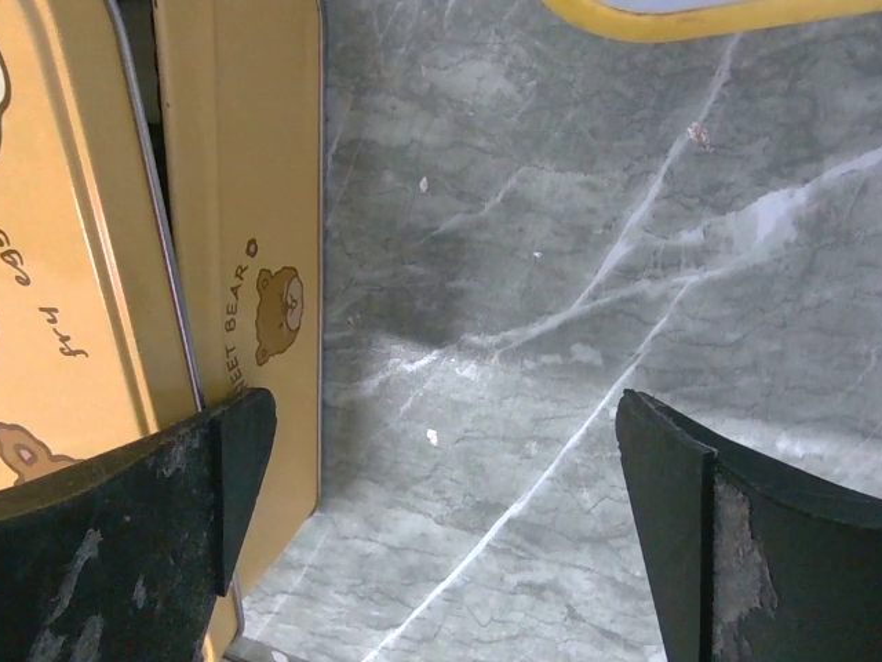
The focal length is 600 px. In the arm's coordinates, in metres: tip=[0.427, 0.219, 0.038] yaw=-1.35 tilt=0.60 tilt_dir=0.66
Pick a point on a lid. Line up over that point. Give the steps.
Lid: at (32, 362)
Spot straight below the gripper: (471, 366)
Error right in the picture ≈ -0.073 m
Error up in the picture ≈ 0.021 m
Picture right, in the arm's axes = (cos(yaw), sin(yaw)) = (cos(-1.35), sin(-1.35)) = (0.219, -0.976)
Picture up, in the arm's axes = (-sin(yaw), cos(yaw)) = (0.976, 0.219)
Move = error right × picture right + error up × picture up = -0.073 × (0.219, -0.976) + 0.021 × (0.976, 0.219) = (0.005, 0.076) m
Goal = tip + move = (0.427, 0.219) + (0.005, 0.076) = (0.432, 0.295) m
Distance to move = √(0.005² + 0.076²) = 0.076 m
Already lined up (within 0.02 m)? 0.076 ≥ 0.02, so no
